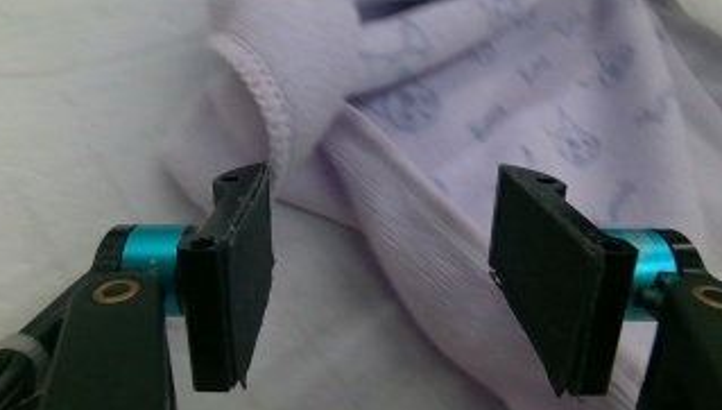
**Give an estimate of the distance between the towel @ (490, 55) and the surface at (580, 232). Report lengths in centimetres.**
About 13.5 cm.

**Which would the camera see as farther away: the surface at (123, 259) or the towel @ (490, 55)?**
The towel @ (490, 55).

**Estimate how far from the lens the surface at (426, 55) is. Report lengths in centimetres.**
About 16.6 cm.

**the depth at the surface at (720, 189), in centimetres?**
About 22.4 cm.

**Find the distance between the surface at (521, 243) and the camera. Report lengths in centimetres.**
About 9.1 cm.

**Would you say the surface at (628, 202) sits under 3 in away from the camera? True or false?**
False.

